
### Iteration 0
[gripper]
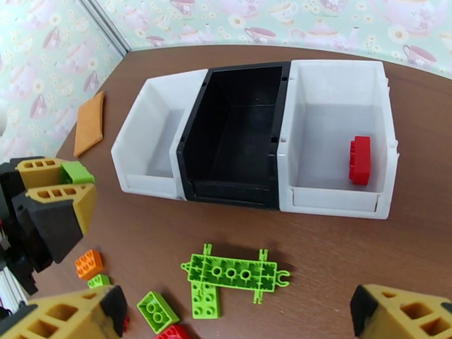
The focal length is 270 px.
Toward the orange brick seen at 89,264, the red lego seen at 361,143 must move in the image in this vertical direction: down.
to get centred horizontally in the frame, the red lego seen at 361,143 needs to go left.

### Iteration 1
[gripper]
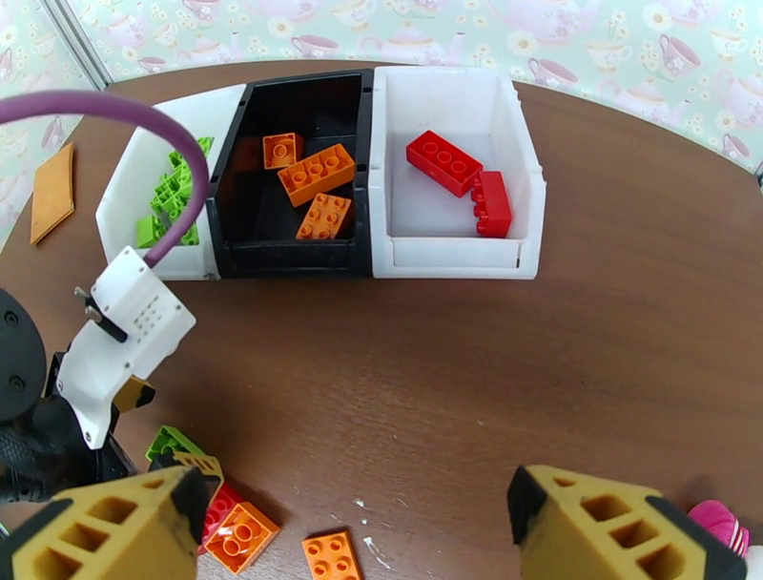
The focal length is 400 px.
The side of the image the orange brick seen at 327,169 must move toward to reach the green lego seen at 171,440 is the left.
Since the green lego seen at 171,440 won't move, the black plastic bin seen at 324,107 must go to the left in the image to meet it.
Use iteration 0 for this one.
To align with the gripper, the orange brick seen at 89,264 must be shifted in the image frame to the right.
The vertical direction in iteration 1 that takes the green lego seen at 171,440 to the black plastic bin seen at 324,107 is up.
